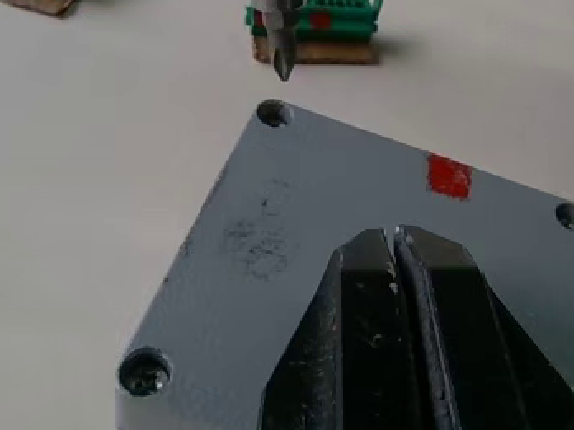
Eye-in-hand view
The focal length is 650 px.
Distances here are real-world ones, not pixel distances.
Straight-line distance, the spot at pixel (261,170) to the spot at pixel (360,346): 2.7 inches.
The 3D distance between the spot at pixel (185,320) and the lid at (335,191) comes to 1.6 inches.
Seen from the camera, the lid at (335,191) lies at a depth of 5.2 inches.
